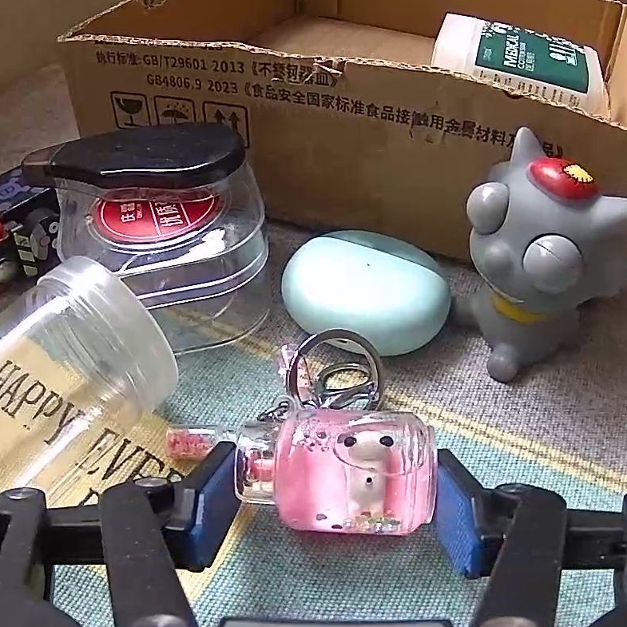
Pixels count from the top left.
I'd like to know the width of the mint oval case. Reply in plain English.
5.9 centimeters or so.
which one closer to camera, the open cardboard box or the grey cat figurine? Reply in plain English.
The grey cat figurine, by the look of it.
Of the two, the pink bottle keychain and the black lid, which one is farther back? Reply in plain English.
The black lid is further away.
